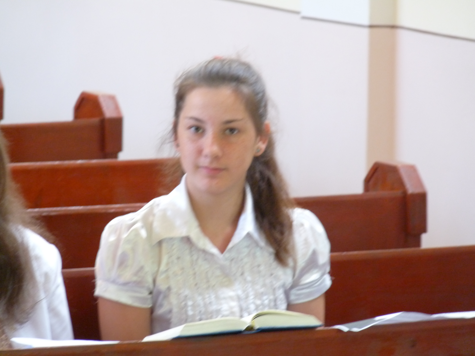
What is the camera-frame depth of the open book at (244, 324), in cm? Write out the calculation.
Opposite edges: (145, 337), (322, 322)
Real span parallel to the image plane ≈ 28.0 cm
Span in the image = √((322 - 145)² + (337 - 322)²) = 178 px
Focal length ≈ 3990 px
Depth = focal length · real span / span in the image = 3990 · 28.0 / 178 = 627.6 cm
